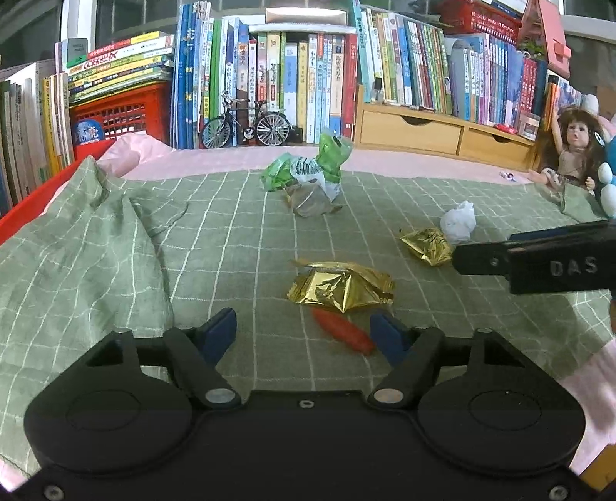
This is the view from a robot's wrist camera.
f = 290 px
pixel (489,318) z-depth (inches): 7.1
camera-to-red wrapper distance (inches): 6.5
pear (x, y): not visible
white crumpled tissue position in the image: (457,221)
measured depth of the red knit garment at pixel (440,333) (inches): no red knit garment in this image
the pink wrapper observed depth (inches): no pink wrapper in this image
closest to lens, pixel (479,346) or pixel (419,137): pixel (479,346)
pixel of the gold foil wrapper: (341,287)
